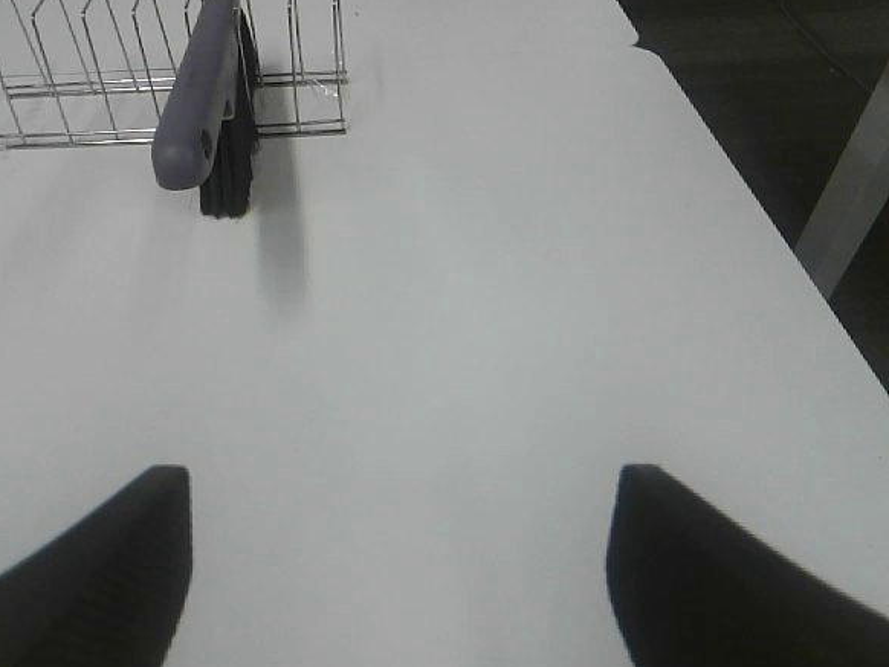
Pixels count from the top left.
- How much more must the gripper move forward for its fingers to be level with the brush at [210, 95] in centimeters? A rough figure will do. Just the number.
= 36
- Left/right offset of the brush at [210, 95] with respect to the end effector in centimeters? A rough figure will do.
= left 10
- To aim the TCP right at the brush at [210, 95], is that up or down in the image?
= up
